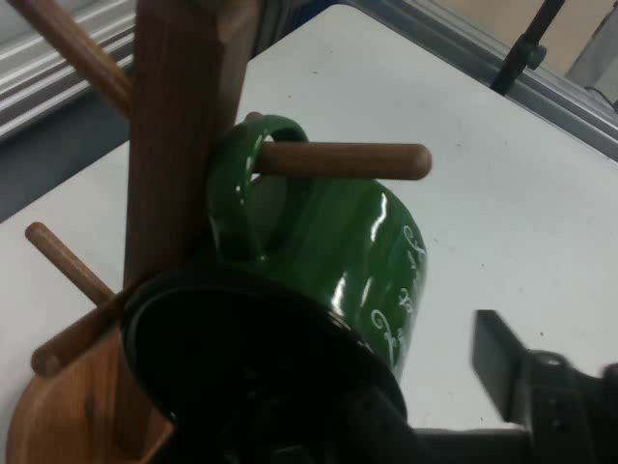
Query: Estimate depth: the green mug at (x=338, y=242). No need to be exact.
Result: 7 inches
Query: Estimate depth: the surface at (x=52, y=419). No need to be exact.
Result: 14 inches
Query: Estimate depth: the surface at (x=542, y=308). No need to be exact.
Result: 22 inches
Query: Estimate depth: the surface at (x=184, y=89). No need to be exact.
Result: 6 inches
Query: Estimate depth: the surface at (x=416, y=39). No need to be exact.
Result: 38 inches
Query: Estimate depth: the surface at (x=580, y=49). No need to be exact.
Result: 39 inches
